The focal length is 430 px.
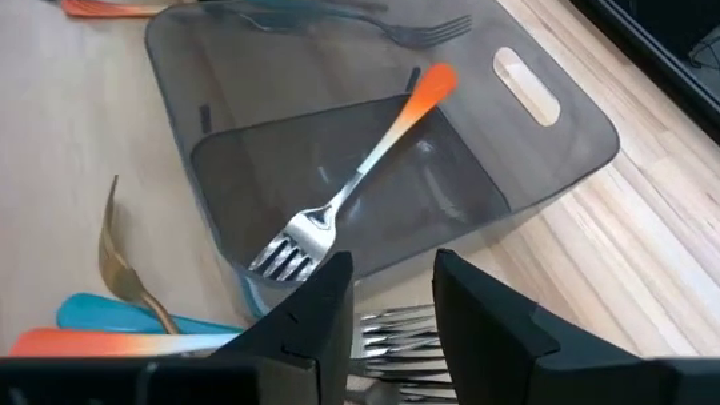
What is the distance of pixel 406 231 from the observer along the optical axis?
0.251 m

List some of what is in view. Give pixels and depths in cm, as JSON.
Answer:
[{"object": "orange handle", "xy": [95, 341], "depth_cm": 17.2}, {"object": "blue handle", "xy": [108, 311], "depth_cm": 18.8}, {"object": "gold utensil", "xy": [118, 272], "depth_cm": 19.0}, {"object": "orange-handled fork", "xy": [396, 131], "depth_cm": 26.9}]

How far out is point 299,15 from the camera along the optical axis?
0.752ft

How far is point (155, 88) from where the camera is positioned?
0.862 feet

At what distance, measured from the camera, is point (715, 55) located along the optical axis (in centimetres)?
232.2

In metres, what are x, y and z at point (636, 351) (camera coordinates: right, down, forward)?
(0.158, 0.085, 0.248)

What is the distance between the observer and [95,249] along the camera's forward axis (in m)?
0.204

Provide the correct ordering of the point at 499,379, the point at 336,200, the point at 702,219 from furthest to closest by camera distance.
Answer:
the point at 702,219 > the point at 336,200 > the point at 499,379

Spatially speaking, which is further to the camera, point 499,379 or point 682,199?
point 682,199

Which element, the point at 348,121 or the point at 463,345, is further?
the point at 348,121

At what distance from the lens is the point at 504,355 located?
69mm

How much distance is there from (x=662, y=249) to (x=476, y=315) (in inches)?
11.26

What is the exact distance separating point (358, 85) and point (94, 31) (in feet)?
0.576

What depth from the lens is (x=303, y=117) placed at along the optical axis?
278 mm

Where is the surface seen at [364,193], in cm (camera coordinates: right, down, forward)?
(0.3, -0.5, 25.7)

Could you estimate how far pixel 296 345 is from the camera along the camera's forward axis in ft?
0.201

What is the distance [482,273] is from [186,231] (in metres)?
0.171

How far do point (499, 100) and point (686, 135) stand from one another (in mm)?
227
